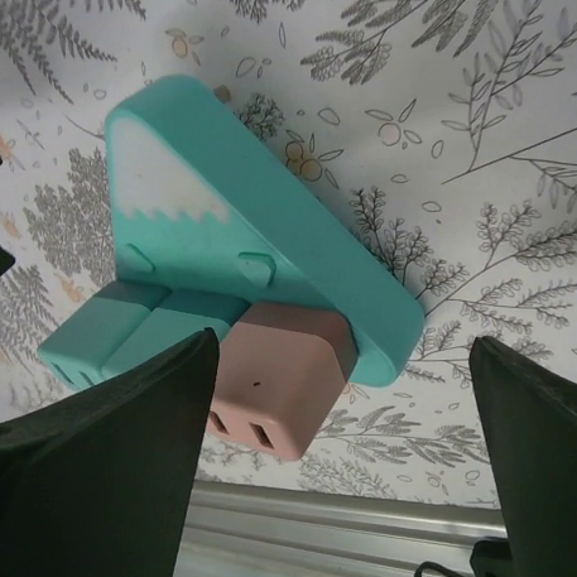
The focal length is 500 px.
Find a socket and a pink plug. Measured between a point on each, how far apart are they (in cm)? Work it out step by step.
Socket: pixel (245, 219), depth ≈ 16.2 cm
Pink plug: pixel (277, 383), depth ≈ 15.1 cm
Difference across the image ≈ 5.2 cm
Depth difference = 16.2 - 15.1 = 1.1 cm
Distance = sqrt(difference across the image^2 + depth difference^2) = sqrt(5.2^2 + 1.1^2) = 5.3 cm
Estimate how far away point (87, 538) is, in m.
0.075
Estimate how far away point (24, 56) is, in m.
0.241
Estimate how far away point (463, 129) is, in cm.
15.9
